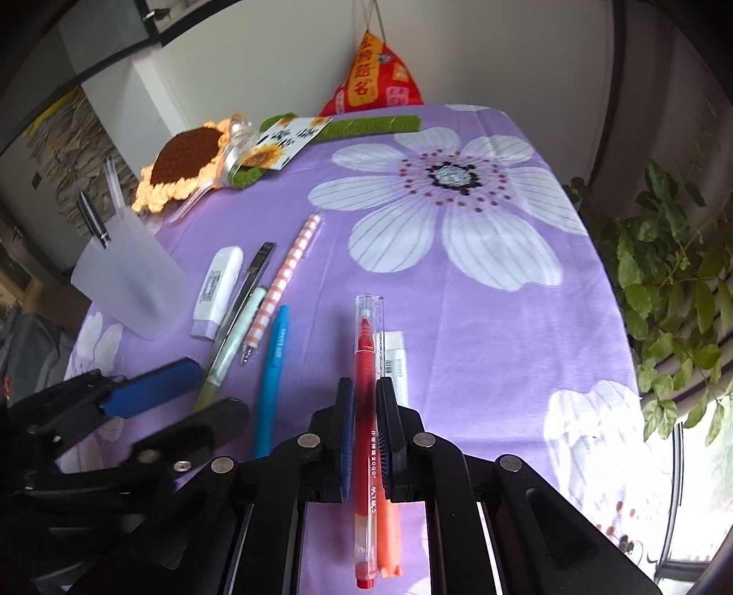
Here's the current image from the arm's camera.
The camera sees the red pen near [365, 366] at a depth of 122mm.
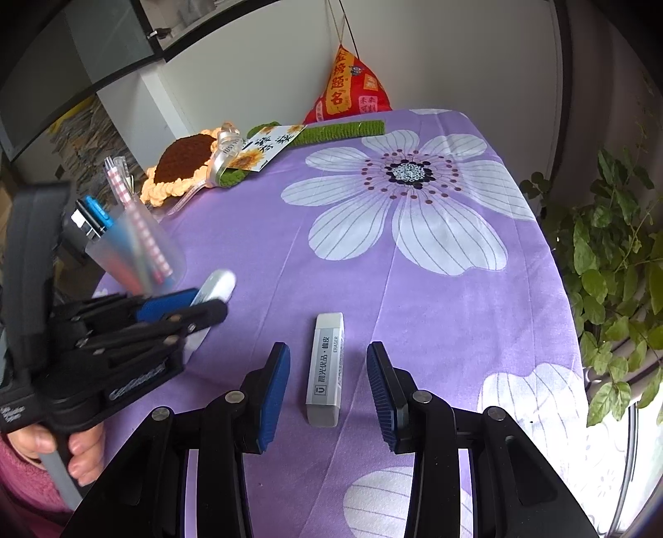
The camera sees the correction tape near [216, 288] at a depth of 176mm.
